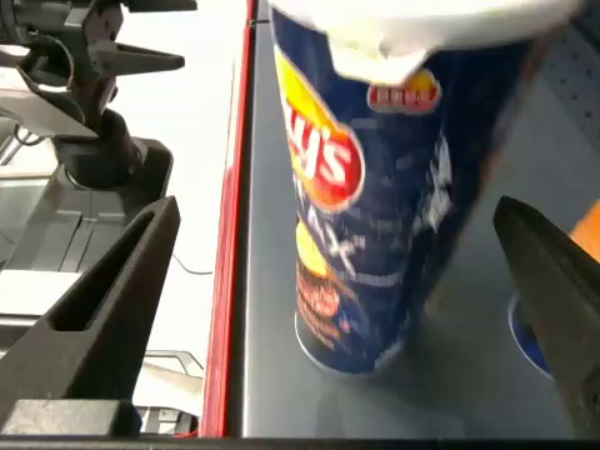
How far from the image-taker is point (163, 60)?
1.175 feet

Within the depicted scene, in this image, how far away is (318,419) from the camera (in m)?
0.22

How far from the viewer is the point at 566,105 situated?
1.180ft

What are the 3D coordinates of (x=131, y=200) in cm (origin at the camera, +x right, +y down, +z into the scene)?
(-20.8, -3.0, 50.8)

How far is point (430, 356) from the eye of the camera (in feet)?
0.80

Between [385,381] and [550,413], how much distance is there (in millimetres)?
89

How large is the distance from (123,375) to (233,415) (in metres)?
0.16

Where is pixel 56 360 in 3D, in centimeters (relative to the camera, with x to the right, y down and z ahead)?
(-4.3, 2.4, 7.2)

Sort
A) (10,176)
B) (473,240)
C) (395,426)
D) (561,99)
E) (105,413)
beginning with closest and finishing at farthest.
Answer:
(105,413) < (395,426) < (473,240) < (561,99) < (10,176)

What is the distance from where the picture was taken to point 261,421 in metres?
0.22

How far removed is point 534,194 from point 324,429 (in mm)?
229

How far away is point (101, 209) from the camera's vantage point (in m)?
0.50

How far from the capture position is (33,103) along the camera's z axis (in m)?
0.40

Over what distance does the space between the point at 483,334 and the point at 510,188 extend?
124 millimetres

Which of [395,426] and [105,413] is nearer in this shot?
[105,413]

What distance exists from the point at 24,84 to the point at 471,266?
1.400 feet

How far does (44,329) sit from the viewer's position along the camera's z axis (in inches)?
3.11

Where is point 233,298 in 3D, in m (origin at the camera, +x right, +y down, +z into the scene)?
(-0.044, 0.048, 0.271)

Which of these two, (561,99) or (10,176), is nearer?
(561,99)

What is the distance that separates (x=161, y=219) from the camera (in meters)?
0.11

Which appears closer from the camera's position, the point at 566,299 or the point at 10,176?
the point at 566,299

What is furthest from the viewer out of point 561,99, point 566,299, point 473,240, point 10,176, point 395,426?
point 10,176
